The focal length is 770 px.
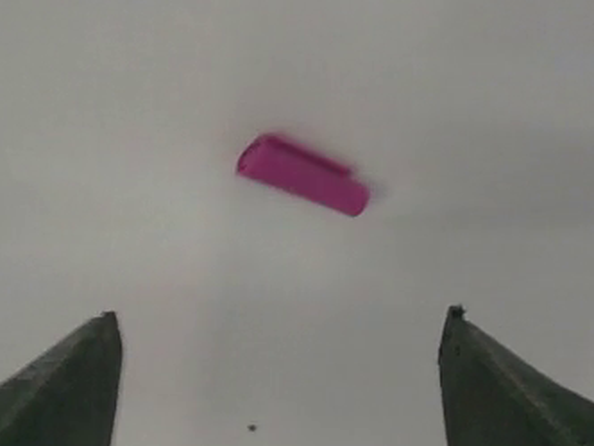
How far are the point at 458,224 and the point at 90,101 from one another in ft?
0.423

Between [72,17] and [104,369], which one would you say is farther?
[72,17]

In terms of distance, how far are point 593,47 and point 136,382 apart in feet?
0.604

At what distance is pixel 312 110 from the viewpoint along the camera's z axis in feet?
0.753

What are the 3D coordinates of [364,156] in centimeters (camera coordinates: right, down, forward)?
(2.1, -2.1, 24.2)

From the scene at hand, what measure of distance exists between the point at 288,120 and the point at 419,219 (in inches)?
2.38

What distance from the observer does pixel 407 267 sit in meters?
0.267

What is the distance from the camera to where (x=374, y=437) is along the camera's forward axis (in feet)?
0.991

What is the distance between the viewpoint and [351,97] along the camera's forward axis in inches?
9.11

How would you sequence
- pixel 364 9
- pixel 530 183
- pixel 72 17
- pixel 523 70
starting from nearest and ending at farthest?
pixel 72 17 → pixel 364 9 → pixel 523 70 → pixel 530 183

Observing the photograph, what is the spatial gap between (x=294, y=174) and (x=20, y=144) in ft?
0.252

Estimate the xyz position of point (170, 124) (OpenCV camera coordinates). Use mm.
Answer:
(-36, -28, 219)

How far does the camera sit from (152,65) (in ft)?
0.689

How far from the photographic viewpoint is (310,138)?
0.767ft

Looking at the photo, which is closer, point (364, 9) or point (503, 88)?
point (364, 9)

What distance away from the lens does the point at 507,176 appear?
26.1cm

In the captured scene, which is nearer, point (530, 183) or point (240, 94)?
point (240, 94)

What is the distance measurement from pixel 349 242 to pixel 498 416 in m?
0.156

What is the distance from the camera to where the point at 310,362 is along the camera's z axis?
0.900ft

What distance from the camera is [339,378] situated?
0.924 ft

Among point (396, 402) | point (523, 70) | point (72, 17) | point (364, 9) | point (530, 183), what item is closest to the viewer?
point (72, 17)

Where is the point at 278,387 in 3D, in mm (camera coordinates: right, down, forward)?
(-7, 59, 276)

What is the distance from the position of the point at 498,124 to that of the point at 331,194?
6.1 cm
